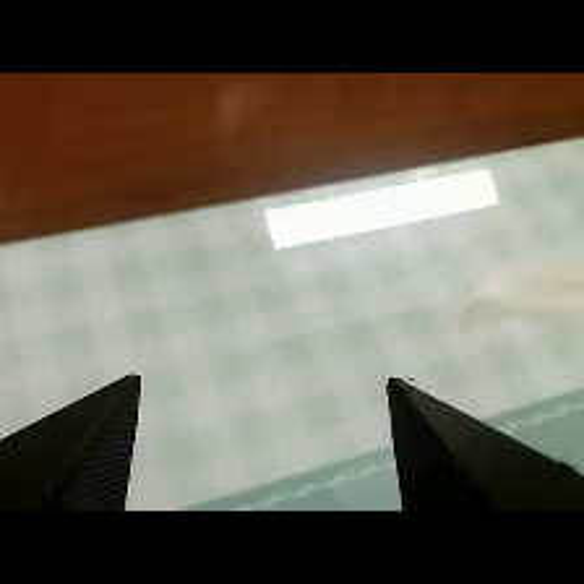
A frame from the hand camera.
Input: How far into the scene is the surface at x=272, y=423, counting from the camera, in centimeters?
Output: I'd estimate 65.2 cm.
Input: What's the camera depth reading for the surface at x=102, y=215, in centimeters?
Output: It's 79.8 cm away.
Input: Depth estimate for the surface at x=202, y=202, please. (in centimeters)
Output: It's 82.7 cm away.
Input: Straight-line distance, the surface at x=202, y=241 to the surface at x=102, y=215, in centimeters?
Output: My estimate is 13.8 cm.
